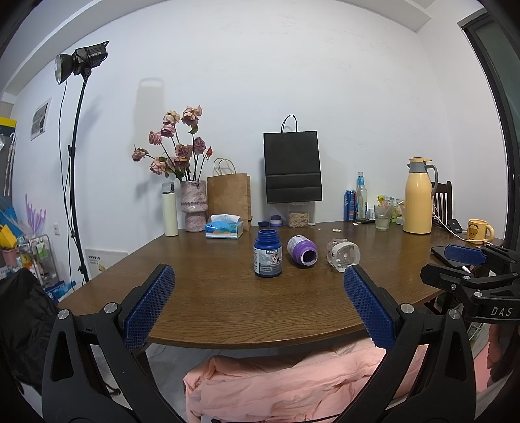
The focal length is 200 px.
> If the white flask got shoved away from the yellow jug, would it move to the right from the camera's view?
no
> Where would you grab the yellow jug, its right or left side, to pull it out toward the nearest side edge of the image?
right
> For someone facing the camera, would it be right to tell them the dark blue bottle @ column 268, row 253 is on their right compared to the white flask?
no
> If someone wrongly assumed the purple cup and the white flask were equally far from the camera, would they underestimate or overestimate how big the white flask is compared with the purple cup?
underestimate
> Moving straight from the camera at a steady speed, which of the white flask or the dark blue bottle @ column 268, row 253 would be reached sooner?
the dark blue bottle
